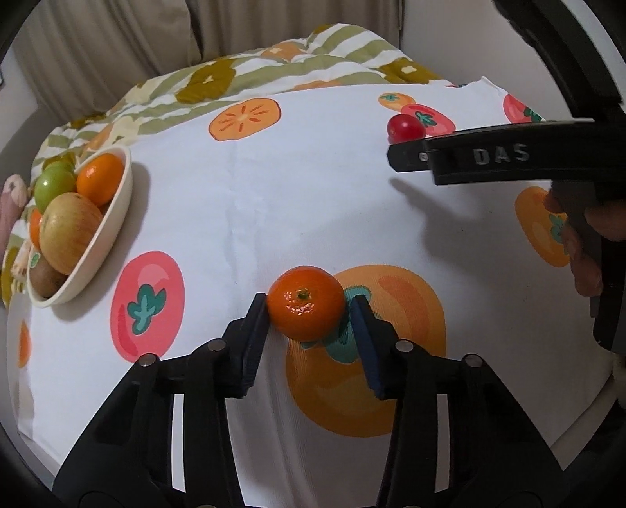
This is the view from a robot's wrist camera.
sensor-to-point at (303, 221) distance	0.156 metres.
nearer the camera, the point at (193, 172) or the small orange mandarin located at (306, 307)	The small orange mandarin located at (306, 307).
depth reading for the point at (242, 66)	0.618 metres.
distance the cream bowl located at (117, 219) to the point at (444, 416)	0.261 metres.
